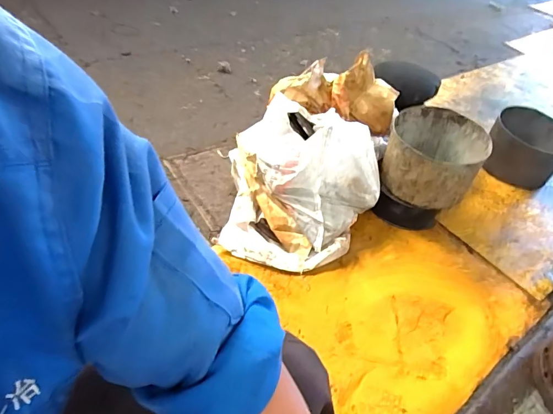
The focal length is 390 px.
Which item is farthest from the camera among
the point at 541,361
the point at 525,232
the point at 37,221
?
the point at 525,232

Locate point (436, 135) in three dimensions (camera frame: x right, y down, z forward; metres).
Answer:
(0.555, -0.249, 1.364)

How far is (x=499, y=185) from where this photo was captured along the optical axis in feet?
4.917

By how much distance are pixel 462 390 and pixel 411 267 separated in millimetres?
359

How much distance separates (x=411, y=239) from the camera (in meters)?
1.274

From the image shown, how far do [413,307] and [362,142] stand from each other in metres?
0.499

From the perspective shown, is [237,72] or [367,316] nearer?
[367,316]

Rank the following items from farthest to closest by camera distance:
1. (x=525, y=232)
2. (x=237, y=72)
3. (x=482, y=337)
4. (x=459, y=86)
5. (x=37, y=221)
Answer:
(x=459, y=86)
(x=237, y=72)
(x=525, y=232)
(x=482, y=337)
(x=37, y=221)

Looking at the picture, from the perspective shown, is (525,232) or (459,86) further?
(459,86)

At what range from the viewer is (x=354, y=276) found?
1138 mm

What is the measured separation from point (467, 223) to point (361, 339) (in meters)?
0.610

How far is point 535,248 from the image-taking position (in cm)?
128.5

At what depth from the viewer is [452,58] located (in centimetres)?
232.6

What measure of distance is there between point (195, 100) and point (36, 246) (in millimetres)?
1584

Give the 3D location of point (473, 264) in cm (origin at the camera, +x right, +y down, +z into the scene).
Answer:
(60.8, 17.8, 121.5)

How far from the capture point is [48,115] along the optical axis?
0.180m

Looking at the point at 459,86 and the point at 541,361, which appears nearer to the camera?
the point at 541,361

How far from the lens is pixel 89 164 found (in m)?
0.195

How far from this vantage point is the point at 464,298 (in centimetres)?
111.2

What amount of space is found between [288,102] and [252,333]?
3.214ft

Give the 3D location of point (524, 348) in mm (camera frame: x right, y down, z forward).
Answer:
(629, 360, 1000)

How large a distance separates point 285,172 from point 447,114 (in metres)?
0.601

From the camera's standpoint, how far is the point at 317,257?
1139 millimetres
